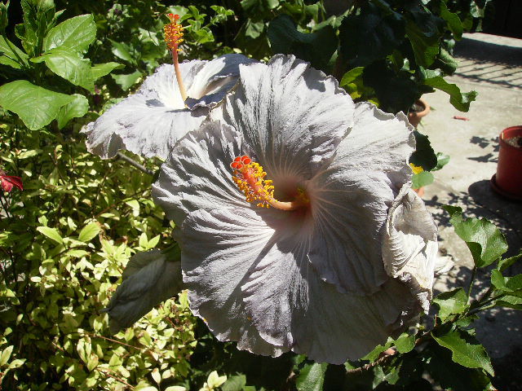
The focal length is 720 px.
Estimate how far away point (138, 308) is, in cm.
44.6
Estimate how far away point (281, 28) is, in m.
0.461
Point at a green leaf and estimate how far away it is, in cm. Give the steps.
Pixel: (302, 41)
Opposite edges: (267, 30), (333, 51)
Size in pixels = sqrt((333 - 267)^2 + (51 - 30)^2) = 69 px
True size: about 4.4 cm
Depth = focal length * true size / size in pixels = 720 * 4.4 / 69 = 45.9 cm
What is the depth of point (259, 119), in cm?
39.3
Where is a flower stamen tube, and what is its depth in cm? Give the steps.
Pixel: (174, 49)
Opposite edges: (170, 14), (183, 101)
Size in pixels = sqrt((183 - 170)^2 + (101 - 14)^2) = 88 px
True size: about 5.7 cm
Depth = focal length * true size / size in pixels = 720 * 5.7 / 88 = 46.6 cm
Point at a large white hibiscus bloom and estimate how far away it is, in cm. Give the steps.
Pixel: (320, 229)
Opposite edges: (241, 65), (356, 358)
Size in pixels = sqrt((356 - 241)^2 + (358 - 65)^2) = 315 px
True size: about 16.8 cm
Depth = focal length * true size / size in pixels = 720 * 16.8 / 315 = 38.4 cm
